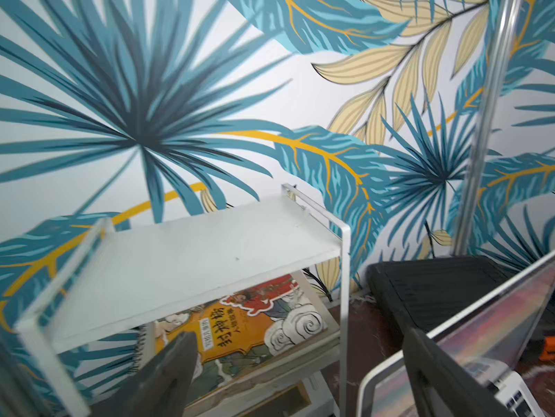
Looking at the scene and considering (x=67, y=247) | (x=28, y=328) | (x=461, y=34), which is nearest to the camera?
(x=28, y=328)

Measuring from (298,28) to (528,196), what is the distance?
2.451ft

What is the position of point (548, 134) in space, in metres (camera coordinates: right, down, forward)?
(0.698, -0.179, 0.534)

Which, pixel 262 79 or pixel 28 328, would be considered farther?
pixel 262 79

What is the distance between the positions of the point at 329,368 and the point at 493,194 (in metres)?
0.71

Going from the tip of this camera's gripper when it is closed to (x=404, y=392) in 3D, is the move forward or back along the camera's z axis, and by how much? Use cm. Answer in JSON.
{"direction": "forward", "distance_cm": 6.7}

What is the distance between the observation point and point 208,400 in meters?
0.28

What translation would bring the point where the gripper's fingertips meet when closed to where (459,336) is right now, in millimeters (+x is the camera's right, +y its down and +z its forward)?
(137, 46, 79)

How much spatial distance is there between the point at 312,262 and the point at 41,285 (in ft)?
1.58

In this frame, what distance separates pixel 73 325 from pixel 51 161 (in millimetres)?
304

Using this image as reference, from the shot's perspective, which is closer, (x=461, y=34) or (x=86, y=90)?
(x=86, y=90)

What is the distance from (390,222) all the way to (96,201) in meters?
0.70

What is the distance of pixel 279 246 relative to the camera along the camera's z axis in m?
0.29

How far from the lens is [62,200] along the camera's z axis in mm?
415

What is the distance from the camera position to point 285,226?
0.34 m

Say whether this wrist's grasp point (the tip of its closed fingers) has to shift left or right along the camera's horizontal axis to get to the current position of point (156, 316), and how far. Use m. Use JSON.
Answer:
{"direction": "left", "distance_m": 0.115}

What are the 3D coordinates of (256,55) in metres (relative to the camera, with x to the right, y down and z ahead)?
(-0.037, -0.268, 0.440)

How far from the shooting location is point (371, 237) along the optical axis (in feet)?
2.22

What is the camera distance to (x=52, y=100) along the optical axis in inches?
14.72

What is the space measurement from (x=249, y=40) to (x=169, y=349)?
0.48 meters

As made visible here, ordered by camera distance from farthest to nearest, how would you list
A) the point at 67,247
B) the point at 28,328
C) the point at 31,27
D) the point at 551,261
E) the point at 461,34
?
the point at 461,34, the point at 67,247, the point at 31,27, the point at 551,261, the point at 28,328

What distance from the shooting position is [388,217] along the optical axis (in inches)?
26.58

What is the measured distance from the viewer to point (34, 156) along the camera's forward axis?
387mm

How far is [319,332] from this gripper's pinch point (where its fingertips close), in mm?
273

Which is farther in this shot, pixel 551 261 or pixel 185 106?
pixel 185 106

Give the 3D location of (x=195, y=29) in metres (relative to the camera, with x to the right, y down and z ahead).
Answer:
(-0.133, -0.278, 0.400)

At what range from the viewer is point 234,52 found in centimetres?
42.8
